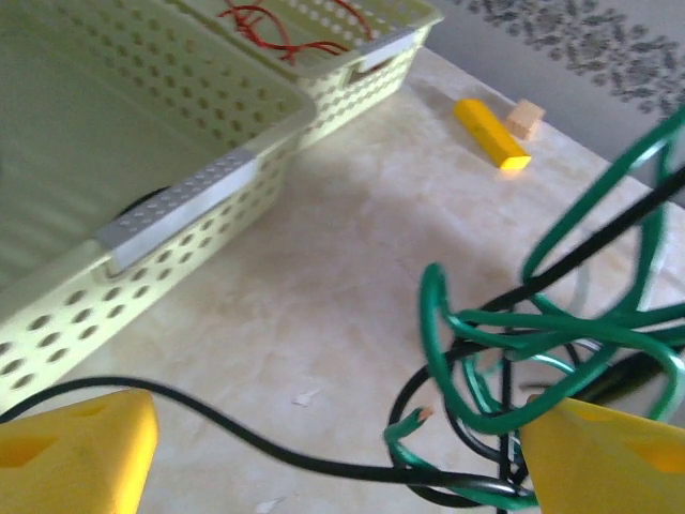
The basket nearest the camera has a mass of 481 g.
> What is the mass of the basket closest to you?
The nearest basket has a mass of 481 g.
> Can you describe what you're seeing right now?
I see tangled green and black cables close up over a pale marbled surface, with two light-coloured perforated baskets on the left and a couple of small blocks near the back.
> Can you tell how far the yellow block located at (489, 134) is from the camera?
Estimated at 40.6 centimetres.
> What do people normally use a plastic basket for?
Storing and carrying things
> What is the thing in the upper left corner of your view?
A pale plastic basket
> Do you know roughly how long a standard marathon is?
A marathon is about 42.2 kilometres long.
